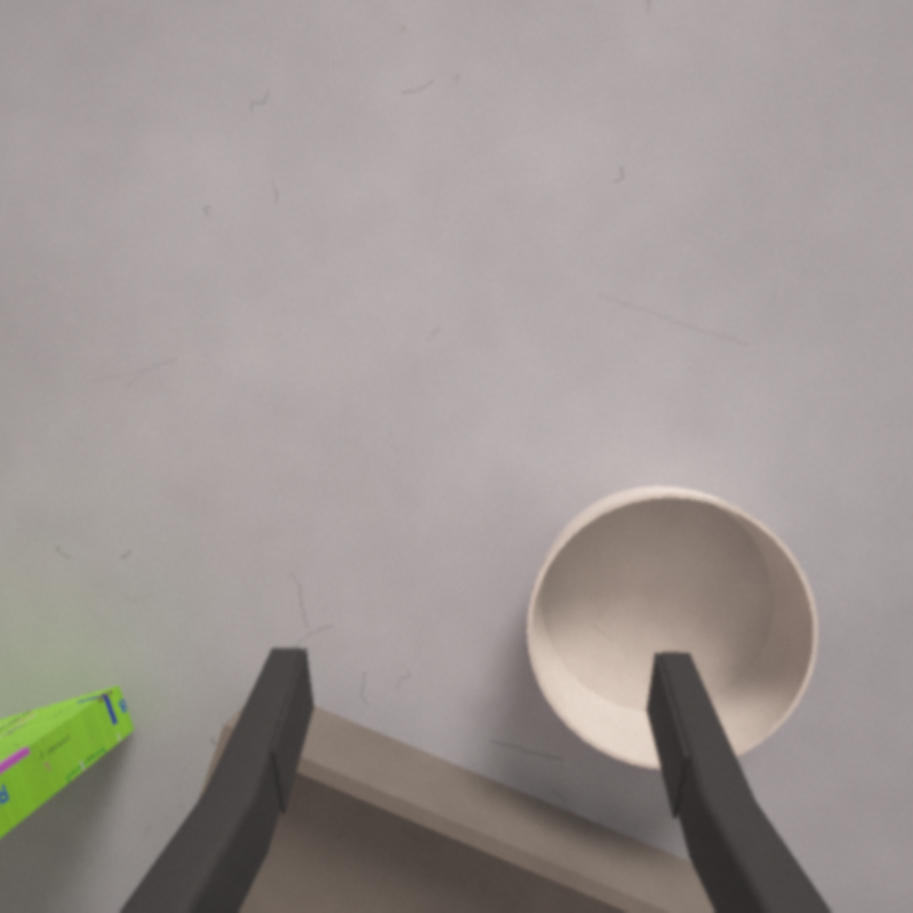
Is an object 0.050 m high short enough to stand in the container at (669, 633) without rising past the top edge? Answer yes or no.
no

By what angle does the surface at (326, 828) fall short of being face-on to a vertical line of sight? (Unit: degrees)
0 deg

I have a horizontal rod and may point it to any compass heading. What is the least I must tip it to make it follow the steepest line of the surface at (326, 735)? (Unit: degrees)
90 deg

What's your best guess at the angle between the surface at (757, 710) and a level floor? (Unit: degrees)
87 deg

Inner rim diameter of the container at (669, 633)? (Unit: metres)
0.062 m

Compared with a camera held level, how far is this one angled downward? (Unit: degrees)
80 deg

